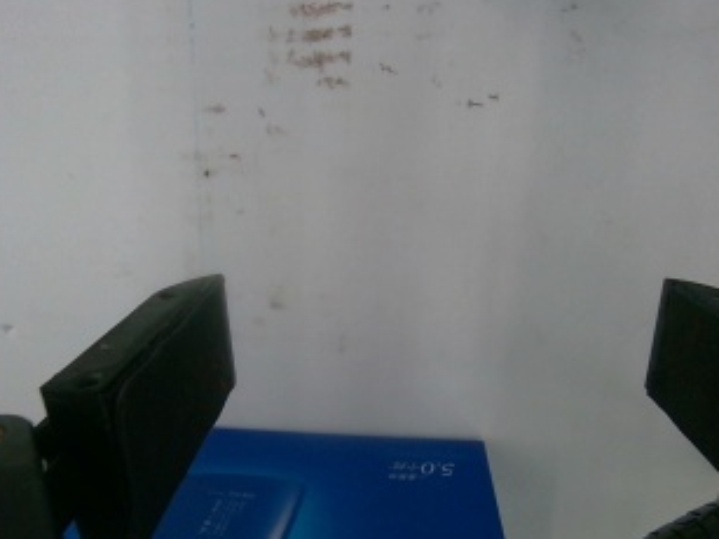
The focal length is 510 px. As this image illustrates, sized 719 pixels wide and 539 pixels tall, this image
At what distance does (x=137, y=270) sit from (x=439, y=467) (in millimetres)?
191

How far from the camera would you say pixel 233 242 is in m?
0.271

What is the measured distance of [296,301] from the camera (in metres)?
0.275

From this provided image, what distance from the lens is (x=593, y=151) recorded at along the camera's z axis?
242mm

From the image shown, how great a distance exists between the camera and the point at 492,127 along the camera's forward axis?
24.4cm

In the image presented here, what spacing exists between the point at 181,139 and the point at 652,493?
326mm

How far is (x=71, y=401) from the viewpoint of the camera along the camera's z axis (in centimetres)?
6.2

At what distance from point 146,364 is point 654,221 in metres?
0.253

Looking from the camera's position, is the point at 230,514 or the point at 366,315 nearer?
the point at 230,514

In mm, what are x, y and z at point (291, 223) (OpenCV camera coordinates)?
(-35, -24, 265)

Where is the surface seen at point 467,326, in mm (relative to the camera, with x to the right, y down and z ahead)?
(58, 31, 269)

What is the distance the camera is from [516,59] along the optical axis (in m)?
0.235

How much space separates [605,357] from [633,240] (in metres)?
0.065

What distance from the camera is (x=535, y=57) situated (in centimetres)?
23.4

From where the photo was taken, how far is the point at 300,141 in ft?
0.836

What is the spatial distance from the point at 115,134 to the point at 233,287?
96mm

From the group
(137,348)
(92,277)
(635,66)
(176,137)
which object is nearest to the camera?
(137,348)

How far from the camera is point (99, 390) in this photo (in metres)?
0.063

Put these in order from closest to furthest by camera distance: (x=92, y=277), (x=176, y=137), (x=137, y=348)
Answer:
(x=137, y=348) < (x=176, y=137) < (x=92, y=277)

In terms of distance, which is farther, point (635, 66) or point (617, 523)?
point (617, 523)

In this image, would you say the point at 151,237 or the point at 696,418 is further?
the point at 151,237

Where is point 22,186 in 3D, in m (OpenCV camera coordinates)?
(-0.176, -0.044, 0.275)

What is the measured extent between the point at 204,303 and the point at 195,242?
196 millimetres
